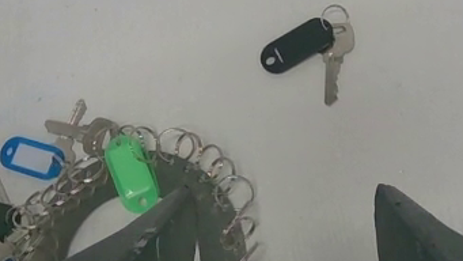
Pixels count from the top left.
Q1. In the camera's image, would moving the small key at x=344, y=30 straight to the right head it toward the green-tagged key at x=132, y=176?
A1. no

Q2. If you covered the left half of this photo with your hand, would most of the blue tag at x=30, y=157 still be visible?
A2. no

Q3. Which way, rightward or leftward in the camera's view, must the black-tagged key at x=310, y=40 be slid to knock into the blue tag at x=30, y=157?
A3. leftward

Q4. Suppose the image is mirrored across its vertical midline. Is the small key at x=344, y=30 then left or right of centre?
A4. left

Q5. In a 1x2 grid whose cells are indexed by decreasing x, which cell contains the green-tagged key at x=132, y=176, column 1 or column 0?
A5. column 1

